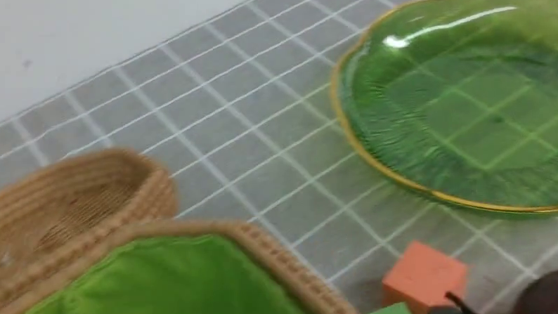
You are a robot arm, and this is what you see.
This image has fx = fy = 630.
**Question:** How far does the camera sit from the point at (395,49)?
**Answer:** 51.7 cm, roughly.

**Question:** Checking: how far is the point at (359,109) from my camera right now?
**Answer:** Close to 47.5 cm.

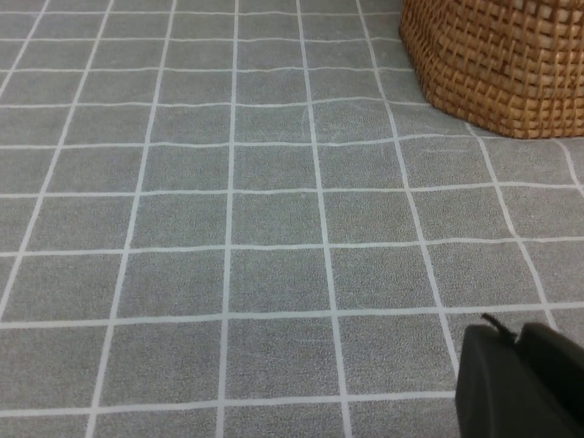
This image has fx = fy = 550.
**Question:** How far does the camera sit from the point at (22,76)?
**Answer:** 35.4 cm, roughly.

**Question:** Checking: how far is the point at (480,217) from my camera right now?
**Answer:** Close to 28.2 cm.

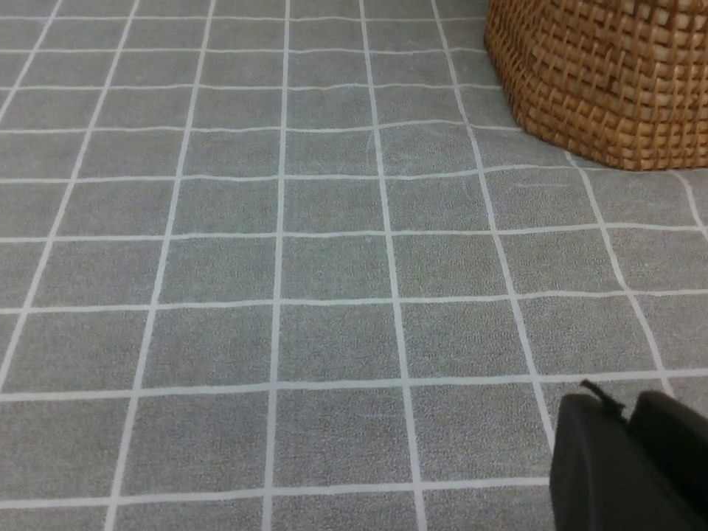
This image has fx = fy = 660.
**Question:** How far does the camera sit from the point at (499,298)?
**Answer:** 26.8 cm, roughly.

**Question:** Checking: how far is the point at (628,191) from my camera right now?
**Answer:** Close to 31.3 cm.

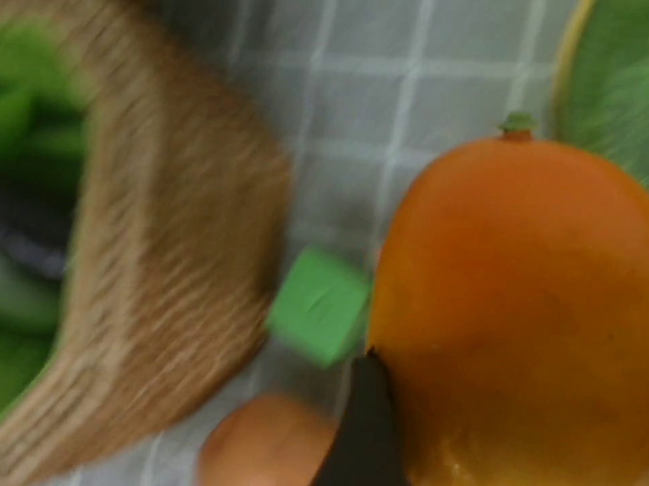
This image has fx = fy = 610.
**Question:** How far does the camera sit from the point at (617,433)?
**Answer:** 9.0 cm, roughly.

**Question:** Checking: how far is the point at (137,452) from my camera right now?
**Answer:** Close to 33.6 cm.

